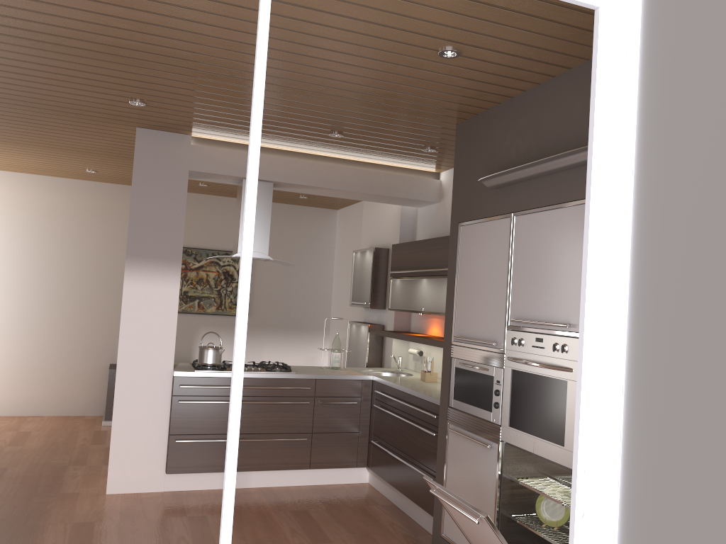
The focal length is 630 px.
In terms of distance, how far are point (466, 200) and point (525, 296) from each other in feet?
2.87

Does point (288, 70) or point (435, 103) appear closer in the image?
point (288, 70)

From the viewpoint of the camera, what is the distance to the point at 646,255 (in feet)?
6.34

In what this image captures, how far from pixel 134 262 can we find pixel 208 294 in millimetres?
3069

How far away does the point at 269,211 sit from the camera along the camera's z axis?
510cm

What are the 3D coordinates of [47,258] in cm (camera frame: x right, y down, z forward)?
(-357, -15, 710)

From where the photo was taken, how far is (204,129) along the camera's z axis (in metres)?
4.61

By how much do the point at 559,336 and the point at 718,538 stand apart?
111cm

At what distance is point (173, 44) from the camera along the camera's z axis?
3.06 m

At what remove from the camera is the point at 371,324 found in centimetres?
608

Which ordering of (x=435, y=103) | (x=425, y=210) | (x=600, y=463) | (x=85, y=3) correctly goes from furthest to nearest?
(x=425, y=210)
(x=435, y=103)
(x=85, y=3)
(x=600, y=463)

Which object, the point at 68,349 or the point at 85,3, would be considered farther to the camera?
the point at 68,349

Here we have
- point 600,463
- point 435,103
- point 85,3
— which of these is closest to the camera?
point 600,463

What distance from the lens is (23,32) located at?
302cm

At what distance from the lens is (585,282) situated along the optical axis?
6.32 ft

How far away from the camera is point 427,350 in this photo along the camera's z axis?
5.55 meters

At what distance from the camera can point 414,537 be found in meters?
4.11

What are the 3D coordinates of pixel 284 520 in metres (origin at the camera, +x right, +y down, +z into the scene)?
(-0.53, 1.69, 4.27)

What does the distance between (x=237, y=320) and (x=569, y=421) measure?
1.89 meters

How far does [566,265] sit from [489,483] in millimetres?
1299

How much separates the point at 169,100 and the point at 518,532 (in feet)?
10.7

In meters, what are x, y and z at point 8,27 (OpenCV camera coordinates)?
(-1.67, -1.16, 2.97)

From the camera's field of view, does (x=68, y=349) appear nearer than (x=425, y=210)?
No
